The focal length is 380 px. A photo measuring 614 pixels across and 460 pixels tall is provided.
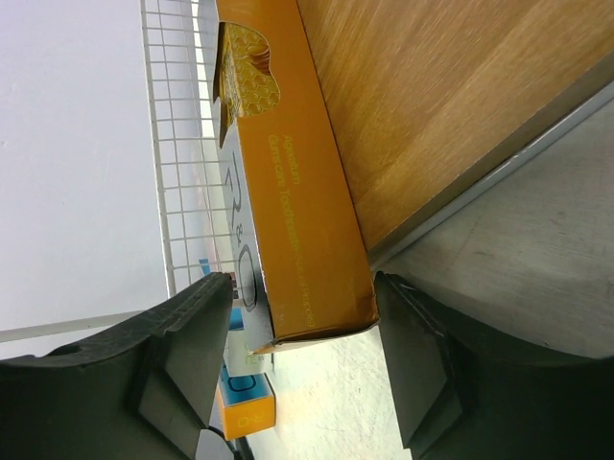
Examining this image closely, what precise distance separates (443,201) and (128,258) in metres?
0.645

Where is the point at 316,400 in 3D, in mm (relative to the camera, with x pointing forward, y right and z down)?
(246, 7, 112)

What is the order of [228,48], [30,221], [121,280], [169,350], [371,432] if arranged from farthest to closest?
[121,280] → [30,221] → [371,432] → [228,48] → [169,350]

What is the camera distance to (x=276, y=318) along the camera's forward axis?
11.6 centimetres

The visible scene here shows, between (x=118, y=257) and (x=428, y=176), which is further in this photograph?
(x=118, y=257)

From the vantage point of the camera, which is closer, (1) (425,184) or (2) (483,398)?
(2) (483,398)

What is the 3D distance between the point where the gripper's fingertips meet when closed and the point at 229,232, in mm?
37

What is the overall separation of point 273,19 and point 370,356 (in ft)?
0.519

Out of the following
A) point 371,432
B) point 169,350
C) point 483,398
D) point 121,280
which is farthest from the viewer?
point 121,280

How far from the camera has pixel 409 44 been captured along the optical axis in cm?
10.6

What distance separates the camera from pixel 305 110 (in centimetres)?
15.1

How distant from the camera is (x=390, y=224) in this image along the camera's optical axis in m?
0.123

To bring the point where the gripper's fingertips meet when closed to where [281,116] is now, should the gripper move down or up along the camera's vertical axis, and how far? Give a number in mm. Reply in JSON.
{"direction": "up", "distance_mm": 62}

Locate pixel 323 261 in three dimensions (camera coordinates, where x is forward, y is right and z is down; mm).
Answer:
(127, 6, 11)

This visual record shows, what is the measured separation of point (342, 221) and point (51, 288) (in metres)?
0.650

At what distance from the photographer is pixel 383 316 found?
0.453 feet

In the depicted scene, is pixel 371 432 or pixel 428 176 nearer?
pixel 428 176

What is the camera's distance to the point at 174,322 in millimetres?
93

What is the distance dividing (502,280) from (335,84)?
9.5 cm

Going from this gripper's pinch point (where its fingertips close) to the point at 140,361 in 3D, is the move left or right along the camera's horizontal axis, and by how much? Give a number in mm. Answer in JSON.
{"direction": "left", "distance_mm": 29}

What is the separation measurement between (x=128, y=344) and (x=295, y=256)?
2.36 inches

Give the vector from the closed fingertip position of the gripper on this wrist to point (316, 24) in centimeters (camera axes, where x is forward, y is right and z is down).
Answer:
(1.0, 0.8, -10.6)

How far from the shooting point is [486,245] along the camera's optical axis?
0.346 ft

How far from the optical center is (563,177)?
0.083 metres

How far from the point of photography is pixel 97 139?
602 millimetres

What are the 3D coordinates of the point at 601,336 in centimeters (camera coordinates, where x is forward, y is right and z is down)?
(7.9, 6.3, 2.3)

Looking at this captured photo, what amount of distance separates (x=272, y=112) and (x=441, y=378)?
0.109 m
